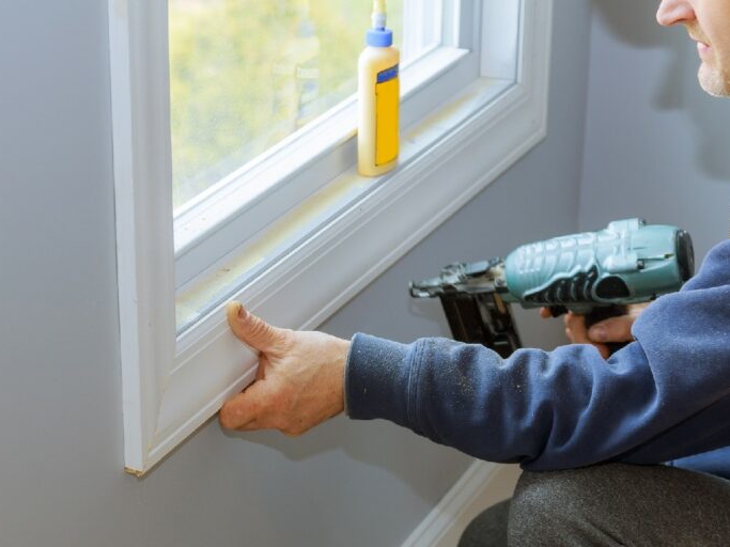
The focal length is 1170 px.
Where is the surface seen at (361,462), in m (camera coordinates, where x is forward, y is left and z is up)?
(1.79, 0.01, -0.29)

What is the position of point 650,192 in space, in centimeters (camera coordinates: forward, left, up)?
(250, -60, 17)

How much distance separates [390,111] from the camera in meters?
1.71

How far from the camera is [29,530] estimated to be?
117cm

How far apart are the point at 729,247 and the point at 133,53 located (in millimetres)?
625

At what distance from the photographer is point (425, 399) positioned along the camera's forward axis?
1277mm

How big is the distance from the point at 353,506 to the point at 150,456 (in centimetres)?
57

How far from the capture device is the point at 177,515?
1385 millimetres

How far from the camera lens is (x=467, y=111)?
1.99m

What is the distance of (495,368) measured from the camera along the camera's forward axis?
4.22 feet

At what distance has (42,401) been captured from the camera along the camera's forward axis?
1.14 meters

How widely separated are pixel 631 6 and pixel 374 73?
3.03ft

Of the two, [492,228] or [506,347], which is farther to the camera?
[492,228]

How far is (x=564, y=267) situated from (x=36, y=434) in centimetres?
68

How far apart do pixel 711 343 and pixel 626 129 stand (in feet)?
4.48

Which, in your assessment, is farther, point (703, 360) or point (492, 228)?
point (492, 228)

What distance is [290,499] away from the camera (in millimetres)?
1614

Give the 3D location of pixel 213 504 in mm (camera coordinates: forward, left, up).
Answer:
(1449, 189, -288)

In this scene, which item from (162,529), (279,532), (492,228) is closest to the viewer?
(162,529)

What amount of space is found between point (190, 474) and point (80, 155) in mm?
459

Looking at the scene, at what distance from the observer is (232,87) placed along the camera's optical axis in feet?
5.01

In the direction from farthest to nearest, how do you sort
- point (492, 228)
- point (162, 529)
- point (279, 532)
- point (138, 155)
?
point (492, 228), point (279, 532), point (162, 529), point (138, 155)
